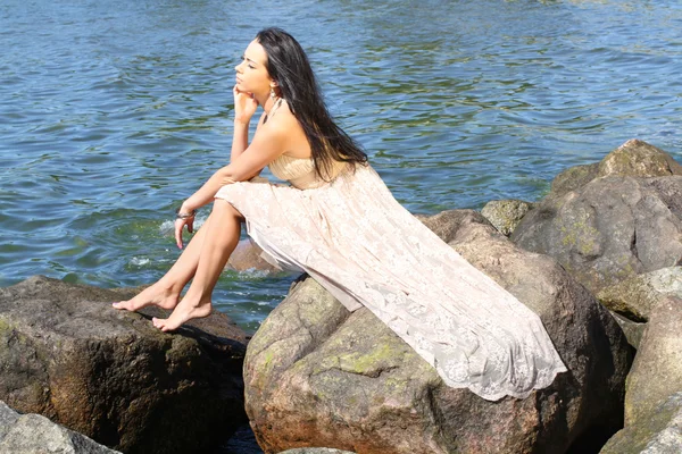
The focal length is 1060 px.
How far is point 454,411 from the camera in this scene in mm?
5086

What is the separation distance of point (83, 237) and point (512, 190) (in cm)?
449

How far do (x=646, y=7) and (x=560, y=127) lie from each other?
879cm

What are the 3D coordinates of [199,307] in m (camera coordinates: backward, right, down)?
(-5.92, -0.79, 0.45)

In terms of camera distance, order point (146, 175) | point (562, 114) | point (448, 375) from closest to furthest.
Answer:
1. point (448, 375)
2. point (146, 175)
3. point (562, 114)

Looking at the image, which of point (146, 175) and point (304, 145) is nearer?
point (304, 145)

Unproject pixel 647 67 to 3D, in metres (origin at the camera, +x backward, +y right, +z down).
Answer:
(-16.47, 4.77, -2.49)

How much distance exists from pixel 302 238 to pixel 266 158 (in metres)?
0.55

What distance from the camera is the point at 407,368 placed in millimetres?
5152

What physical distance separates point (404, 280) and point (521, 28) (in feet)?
49.0

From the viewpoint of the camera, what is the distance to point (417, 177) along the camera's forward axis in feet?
38.6

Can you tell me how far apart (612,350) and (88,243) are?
564 cm

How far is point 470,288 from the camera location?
559 centimetres

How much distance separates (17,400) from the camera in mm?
5438

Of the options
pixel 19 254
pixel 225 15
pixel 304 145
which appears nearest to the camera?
pixel 304 145

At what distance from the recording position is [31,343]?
5.46 meters

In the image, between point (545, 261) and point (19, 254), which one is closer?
point (545, 261)

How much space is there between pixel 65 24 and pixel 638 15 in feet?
36.2

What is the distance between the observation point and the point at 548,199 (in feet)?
29.4

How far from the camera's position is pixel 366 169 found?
6.25 metres

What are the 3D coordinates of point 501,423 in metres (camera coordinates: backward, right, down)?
(-5.13, 0.78, 0.96)

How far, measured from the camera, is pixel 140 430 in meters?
5.69
